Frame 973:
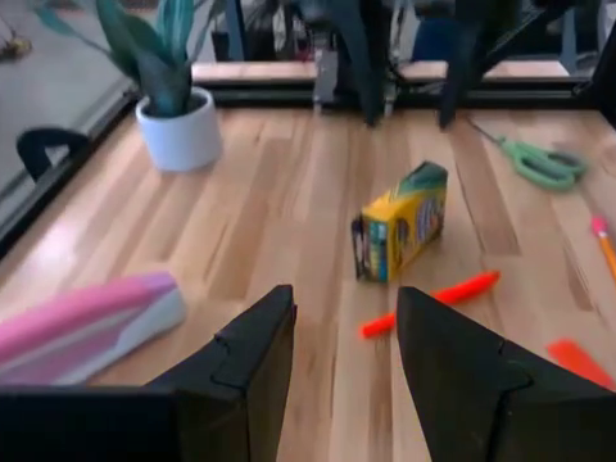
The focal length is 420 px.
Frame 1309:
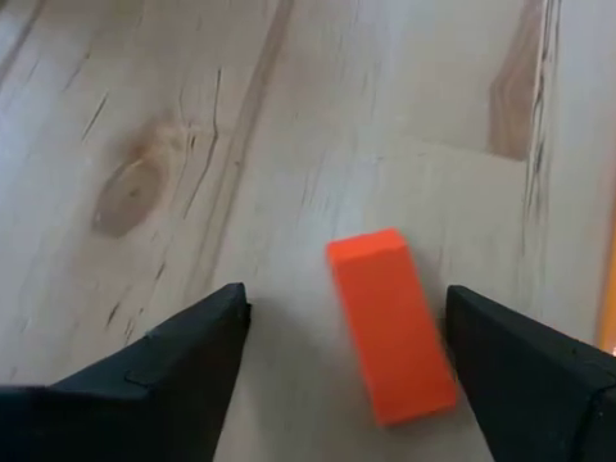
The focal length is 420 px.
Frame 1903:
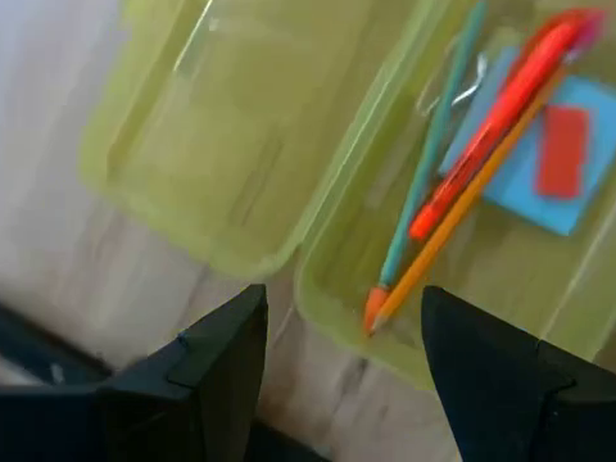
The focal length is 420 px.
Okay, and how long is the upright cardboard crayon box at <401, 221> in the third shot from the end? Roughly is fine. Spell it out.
One hundred twenty-six millimetres
